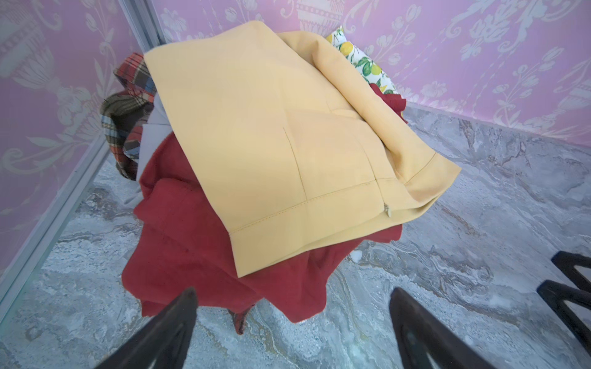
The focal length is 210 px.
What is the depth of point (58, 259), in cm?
24.2
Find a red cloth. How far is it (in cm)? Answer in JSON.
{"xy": [181, 256], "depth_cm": 20.4}
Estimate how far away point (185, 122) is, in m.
0.202
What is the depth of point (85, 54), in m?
0.317
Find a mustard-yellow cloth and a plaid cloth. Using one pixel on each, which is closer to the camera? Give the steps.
Mustard-yellow cloth: at (282, 123), depth ~ 23.1 cm
Plaid cloth: at (126, 109), depth ~ 26.9 cm
Compare the depths: 23.1 < 26.9
Closer to the camera: mustard-yellow cloth
